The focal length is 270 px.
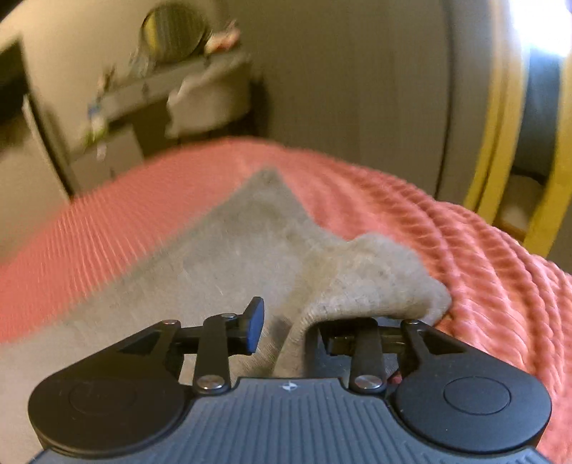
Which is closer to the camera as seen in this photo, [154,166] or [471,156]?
[154,166]

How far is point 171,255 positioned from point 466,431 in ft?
0.830

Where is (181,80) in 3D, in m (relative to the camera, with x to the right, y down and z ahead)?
(-0.553, -0.834, 1.113)

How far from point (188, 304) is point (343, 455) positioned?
0.183 m

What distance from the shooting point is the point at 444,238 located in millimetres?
223

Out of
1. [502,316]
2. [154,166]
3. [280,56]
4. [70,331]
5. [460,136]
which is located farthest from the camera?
[280,56]

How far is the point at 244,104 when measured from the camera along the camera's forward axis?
3.841 ft

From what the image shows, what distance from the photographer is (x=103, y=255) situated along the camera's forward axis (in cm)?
26.6

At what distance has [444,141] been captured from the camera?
76.9 cm

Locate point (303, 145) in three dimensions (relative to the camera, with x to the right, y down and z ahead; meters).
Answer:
(0.069, -0.478, 1.261)

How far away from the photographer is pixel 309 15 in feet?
2.483

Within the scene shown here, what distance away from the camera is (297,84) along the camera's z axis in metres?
1.045

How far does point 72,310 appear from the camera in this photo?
20.5cm

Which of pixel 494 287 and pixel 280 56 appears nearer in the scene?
pixel 494 287

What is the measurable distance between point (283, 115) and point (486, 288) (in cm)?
129.5

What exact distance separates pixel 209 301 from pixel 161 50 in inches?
66.39

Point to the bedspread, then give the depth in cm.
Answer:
[483, 268], 18.2 cm

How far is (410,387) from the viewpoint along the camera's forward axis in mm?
52

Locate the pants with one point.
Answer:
(232, 250)
